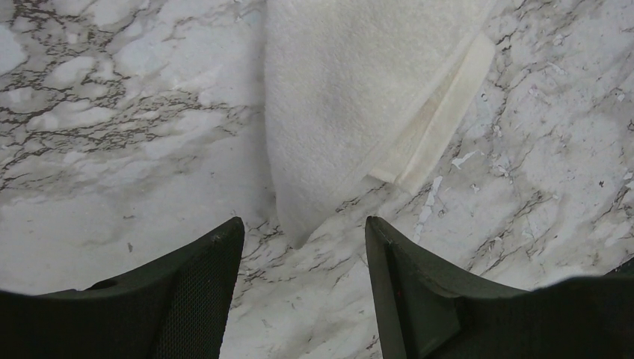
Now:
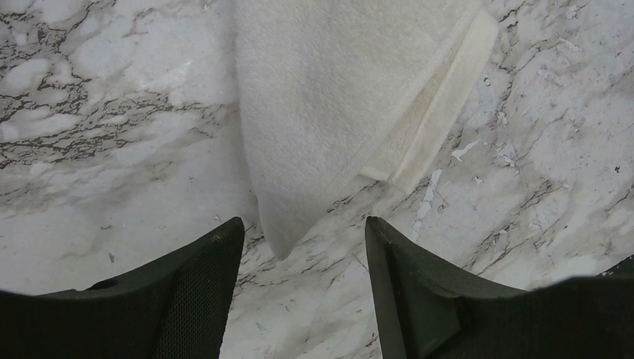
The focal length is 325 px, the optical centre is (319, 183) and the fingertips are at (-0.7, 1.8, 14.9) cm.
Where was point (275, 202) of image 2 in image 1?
[295, 194]
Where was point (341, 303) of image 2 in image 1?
[345, 302]
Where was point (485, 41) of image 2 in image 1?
[483, 60]
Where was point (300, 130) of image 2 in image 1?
[319, 129]
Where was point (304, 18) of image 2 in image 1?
[328, 30]
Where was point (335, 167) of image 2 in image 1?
[350, 163]
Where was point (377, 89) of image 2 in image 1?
[390, 95]
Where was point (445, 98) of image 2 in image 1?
[448, 108]
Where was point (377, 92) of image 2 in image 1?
[390, 98]
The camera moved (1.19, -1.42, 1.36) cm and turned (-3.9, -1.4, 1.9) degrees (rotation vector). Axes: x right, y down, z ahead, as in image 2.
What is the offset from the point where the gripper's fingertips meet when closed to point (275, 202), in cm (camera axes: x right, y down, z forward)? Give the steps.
Same point in image 1: (295, 194)
Lens distortion: small
Corrected for the turn = (295, 194) rotated by (3.9, 1.4, -1.9) degrees = (303, 173)
Parallax in y = 173 − 202 = -29 px
Pixels from centre = 173 − 183 = -10 px
Depth = (focal length × move down − pixels from centre × move ahead) ÷ parallax = (325 × (-1.42) − (-10) × 1.36) ÷ (-29) = (-461.5 − (-13.6)) ÷ (-29) = -447.9 ÷ (-29) = 15.4 cm
Right of the camera = (x − centre x) × depth ÷ focal length = (275 − 319) × 15.4 ÷ 325 = -2.1 cm
Down from the camera = (y − centre y) × depth ÷ focal length = (202 − 183) × 15.4 ÷ 325 = 0.9 cm
From the fingertips = (right, down, depth) − fingertips = (-2.1, 0.9, 15.4) − (-0.7, 1.8, 14.9) = (-1.4, -0.9, 0.5) cm
Between the fingers? maybe
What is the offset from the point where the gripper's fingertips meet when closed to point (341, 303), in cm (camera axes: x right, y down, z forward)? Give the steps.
Same point in image 1: (345, 302)
Lens distortion: small
Corrected for the turn = (345, 302) rotated by (3.9, 1.4, -1.9) degrees = (356, 277)
Parallax in y = 277 − 303 = -26 px
Pixels from centre = 277 − 183 = 94 px
Depth = (focal length × move down − pixels from centre × move ahead) ÷ parallax = (325 × (-1.42) − 94 × 1.36) ÷ (-26) = (-461.5 − 127.84) ÷ (-26) = -589.34 ÷ (-26) = 22.7 cm
Right of the camera = (x − centre x) × depth ÷ focal length = (341 − 319) × 22.7 ÷ 325 = 1.5 cm
Down from the camera = (y − centre y) × depth ÷ focal length = (303 − 183) × 22.7 ÷ 325 = 8.4 cm
From the fingertips = (right, down, depth) − fingertips = (1.5, 8.4, 22.7) − (-0.7, 1.8, 14.9) = (2.2, 6.6, 7.8) cm
Between the fingers? no
